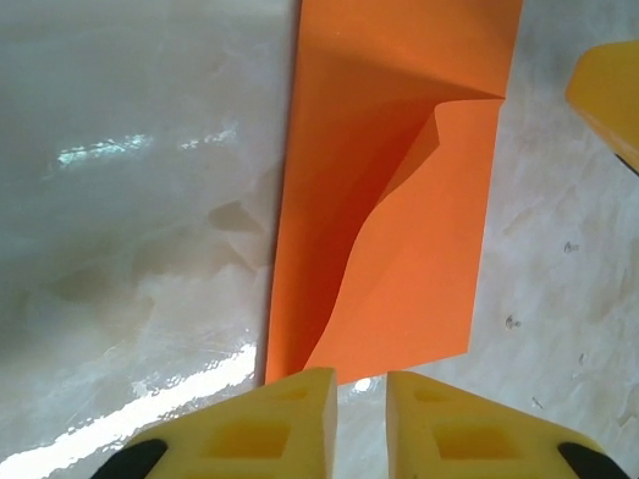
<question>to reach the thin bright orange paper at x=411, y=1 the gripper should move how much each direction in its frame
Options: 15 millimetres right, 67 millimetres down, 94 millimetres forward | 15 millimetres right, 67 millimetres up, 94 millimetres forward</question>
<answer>15 millimetres right, 67 millimetres up, 94 millimetres forward</answer>
